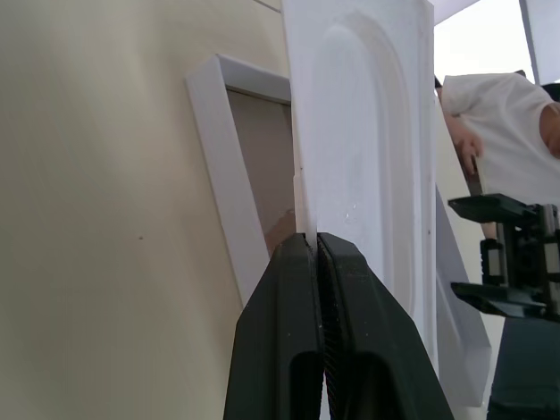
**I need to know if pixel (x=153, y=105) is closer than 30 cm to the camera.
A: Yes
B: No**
A

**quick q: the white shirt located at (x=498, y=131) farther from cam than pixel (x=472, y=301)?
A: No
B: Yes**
B

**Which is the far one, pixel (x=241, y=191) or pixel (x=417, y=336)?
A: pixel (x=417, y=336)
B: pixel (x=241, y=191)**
B

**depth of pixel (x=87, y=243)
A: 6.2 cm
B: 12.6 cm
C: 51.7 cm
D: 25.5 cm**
B

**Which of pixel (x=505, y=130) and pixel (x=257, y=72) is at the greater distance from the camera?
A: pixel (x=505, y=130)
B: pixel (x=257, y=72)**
A

